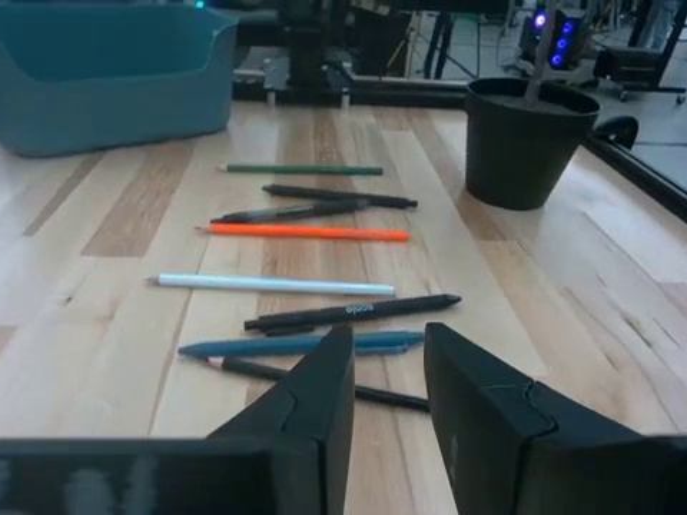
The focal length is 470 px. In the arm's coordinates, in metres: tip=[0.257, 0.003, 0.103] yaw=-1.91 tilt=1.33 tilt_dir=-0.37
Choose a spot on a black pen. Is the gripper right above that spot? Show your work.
Black pen: pixel (301, 321)
Going straight down, the gripper lands: below the image
Offset right in the image ≈ -0.026 m
Offset up in the image ≈ 0.140 m
Image right, in the arm's axes = (cos(yaw), sin(yaw)) = (cos(-1.91), sin(-1.91)) = (-0.333, -0.943)
Image up, in the arm's axes = (-sin(yaw), cos(yaw)) = (0.943, -0.333)
Move = offset right × image right + offset up × image up = -0.026 × (-0.333, -0.943) + 0.140 × (0.943, -0.333) = (0.141, -0.022) m
New position = tip + move = (0.257, 0.003) + (0.141, -0.022) = (0.398, -0.019) m
Length of the move = √(0.141² + (-0.022)²) = 0.143 m
Lined up (within 0.02 m)? 0.143 ≥ 0.02, so no
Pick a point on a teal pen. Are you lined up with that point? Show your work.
Teal pen: pixel (392, 342)
Going straight down, the gripper lands: below the image
Offset right in the image ≈ 0.031 m
Offset up in the image ≈ 0.125 m
Image right, in the arm's axes = (cos(yaw), sin(yaw)) = (cos(-1.91), sin(-1.91)) = (-0.333, -0.943)
Image up, in the arm's axes = (-sin(yaw), cos(yaw)) = (0.943, -0.333)
Move = offset right × image right + offset up × image up = 0.031 × (-0.333, -0.943) + 0.125 × (0.943, -0.333) = (0.108, -0.071) m
New position = tip + move = (0.257, 0.003) + (0.108, -0.071) = (0.365, -0.068) m
Length of the move = √(0.108² + (-0.071)²) = 0.129 m
Lined up (within 0.02 m)? 0.129 ≥ 0.02, so no
